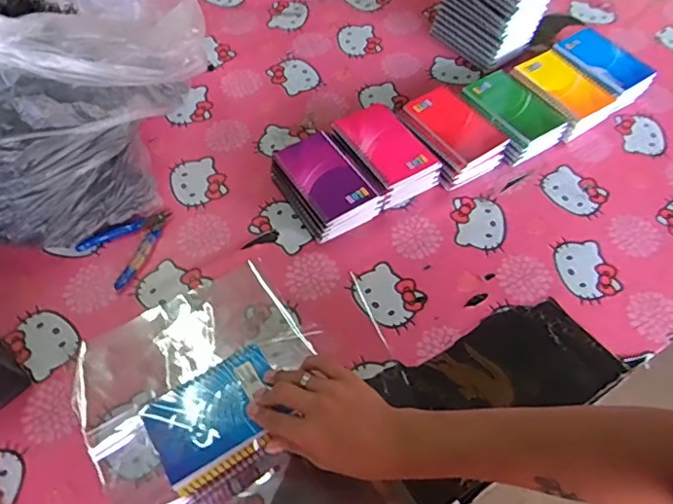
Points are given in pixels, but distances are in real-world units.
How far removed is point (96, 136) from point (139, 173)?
7.7cm

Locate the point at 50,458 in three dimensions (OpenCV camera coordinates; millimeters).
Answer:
(-292, 209, 551)

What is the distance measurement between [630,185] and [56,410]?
0.806 metres

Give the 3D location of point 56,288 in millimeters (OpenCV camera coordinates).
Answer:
(-342, 43, 644)

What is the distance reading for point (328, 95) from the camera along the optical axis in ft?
2.804

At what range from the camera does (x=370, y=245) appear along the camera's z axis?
0.718 meters

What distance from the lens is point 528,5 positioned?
84.7 centimetres

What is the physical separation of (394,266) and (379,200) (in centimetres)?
8.6

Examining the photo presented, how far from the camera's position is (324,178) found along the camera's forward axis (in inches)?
27.21

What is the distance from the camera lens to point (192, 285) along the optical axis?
2.172ft

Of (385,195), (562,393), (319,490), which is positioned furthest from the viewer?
(385,195)

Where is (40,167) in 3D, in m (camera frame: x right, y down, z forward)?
(-0.341, -0.097, 0.595)

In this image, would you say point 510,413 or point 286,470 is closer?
point 510,413

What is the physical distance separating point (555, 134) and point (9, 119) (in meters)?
0.713

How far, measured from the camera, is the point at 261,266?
2.248 feet

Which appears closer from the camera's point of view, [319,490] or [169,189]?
[319,490]

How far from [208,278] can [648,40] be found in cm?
92.9

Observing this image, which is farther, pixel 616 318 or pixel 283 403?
pixel 616 318

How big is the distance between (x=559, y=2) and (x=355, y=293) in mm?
789

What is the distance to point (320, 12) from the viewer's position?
96.6 cm

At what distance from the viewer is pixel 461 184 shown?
76.7cm

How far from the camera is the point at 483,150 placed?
29.92 inches

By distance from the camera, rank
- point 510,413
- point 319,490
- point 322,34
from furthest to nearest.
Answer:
point 322,34, point 319,490, point 510,413
